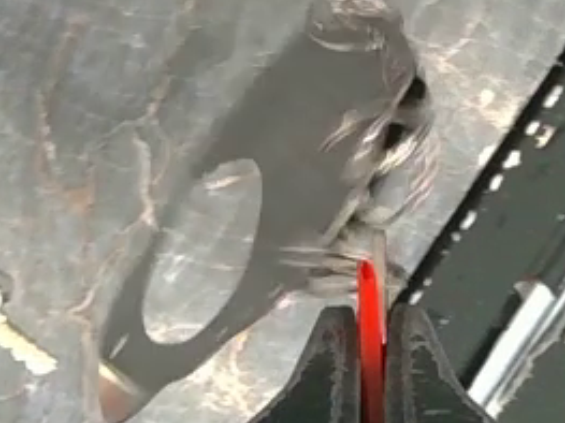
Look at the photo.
Q1. Give me the range from the camera to point x=121, y=37. In cm, please. Round it. Spell it out.
A1. Thirty-six centimetres.

Q2. Please verify whether the lens is less than 6 centimetres from point x=407, y=394. Return a boolean.
A2. False

Q3. Kindly provide the distance between point x=407, y=394 and point x=69, y=348. In cm, please. Round it. Spell it out.
A3. Thirty centimetres.

Q4. Figure out the depth difference between point x=361, y=185 and the closer point x=381, y=342
In cm, please. Round it. Spell it out.
A4. Twenty-seven centimetres.

Q5. dist point x=121, y=37 to point x=381, y=342? In cm, please. Round it. Spell it out.
A5. Twenty-seven centimetres.

